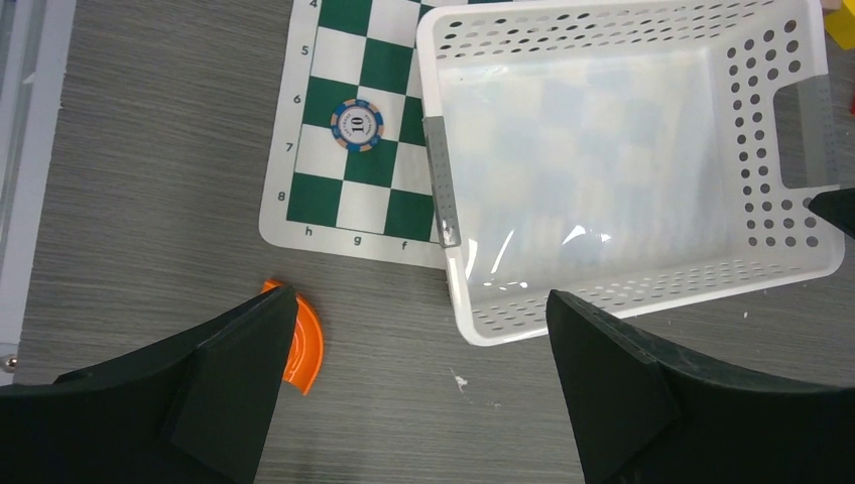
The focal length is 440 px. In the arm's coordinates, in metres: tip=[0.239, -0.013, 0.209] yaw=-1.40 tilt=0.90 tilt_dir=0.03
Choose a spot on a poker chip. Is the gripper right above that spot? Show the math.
Poker chip: pixel (357, 118)
Going straight down, the gripper lands at: (378, 270)
Offset right in the image ~ -0.016 m
Offset up in the image ~ 0.116 m
Image right, in the arm's axes = (cos(yaw), sin(yaw)) = (cos(-1.40), sin(-1.40)) = (0.170, -0.985)
Image up, in the arm's axes = (-sin(yaw), cos(yaw)) = (0.985, 0.170)
Move = offset right * image right + offset up * image up = -0.016 * (0.170, -0.985) + 0.116 * (0.985, 0.170) = (0.112, 0.035) m
Target = tip + move = (0.239, -0.013) + (0.112, 0.035) = (0.351, 0.022) m
Length of the move = sqrt(0.112**2 + 0.035**2) = 0.117 m
Lined up (within 0.02 m)? 0.117 >= 0.02, so no
